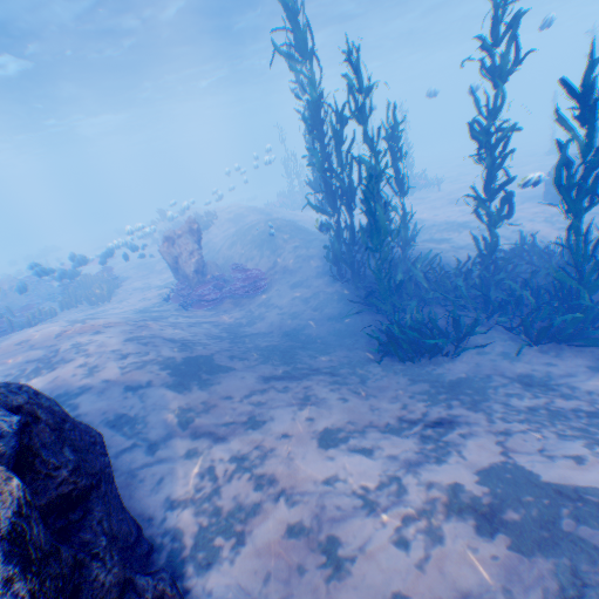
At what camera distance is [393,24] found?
34.8m

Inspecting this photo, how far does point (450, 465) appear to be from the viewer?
13.3ft

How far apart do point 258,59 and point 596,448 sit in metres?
38.8

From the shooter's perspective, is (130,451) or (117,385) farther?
(117,385)

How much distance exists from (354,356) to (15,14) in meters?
21.6

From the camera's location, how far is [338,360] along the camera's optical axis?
7641 mm

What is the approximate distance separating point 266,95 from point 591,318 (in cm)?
5655

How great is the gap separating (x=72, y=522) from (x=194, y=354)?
4.94 metres

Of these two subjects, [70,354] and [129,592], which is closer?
[129,592]

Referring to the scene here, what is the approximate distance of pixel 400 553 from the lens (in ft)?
10.5

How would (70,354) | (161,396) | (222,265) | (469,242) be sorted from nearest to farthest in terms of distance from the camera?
(161,396) → (70,354) → (469,242) → (222,265)

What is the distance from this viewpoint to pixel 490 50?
784 cm

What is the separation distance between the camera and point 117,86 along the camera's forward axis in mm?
31342

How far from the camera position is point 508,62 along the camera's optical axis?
25.2ft

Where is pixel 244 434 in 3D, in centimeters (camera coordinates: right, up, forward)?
(-76, -184, 497)

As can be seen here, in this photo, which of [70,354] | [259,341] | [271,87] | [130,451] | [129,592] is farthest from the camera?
[271,87]

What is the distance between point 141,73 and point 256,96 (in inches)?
1049

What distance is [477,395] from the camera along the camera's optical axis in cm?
586

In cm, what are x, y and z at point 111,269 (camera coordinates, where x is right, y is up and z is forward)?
(-995, 157, 1923)

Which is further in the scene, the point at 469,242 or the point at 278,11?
the point at 278,11

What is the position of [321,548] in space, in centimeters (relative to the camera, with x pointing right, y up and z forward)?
(20, -230, 339)

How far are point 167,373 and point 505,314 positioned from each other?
680 cm

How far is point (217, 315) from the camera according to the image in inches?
474
